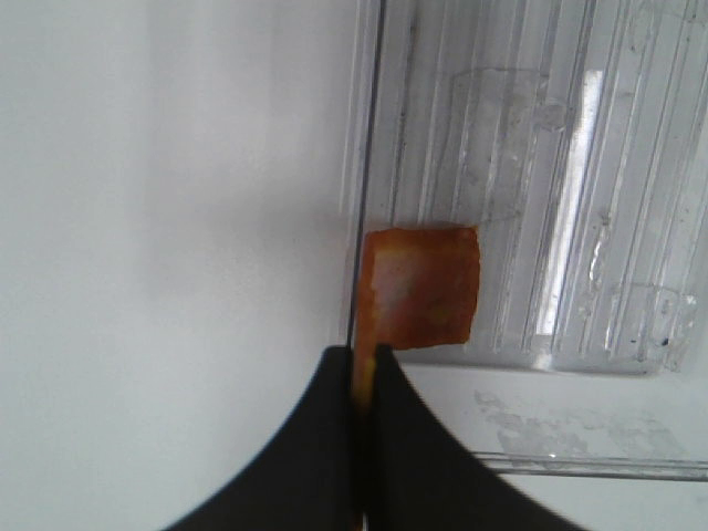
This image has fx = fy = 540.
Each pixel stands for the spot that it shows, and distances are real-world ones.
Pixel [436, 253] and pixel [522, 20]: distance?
roughly 79 mm

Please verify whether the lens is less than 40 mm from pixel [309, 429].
no

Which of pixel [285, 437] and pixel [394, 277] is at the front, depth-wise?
pixel [285, 437]

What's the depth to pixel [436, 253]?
roughly 186 mm

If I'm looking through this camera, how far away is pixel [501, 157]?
roughly 184 mm

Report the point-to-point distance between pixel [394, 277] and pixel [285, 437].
roughly 108 mm

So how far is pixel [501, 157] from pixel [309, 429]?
roughly 129 mm

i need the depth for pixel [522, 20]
roughly 174 mm

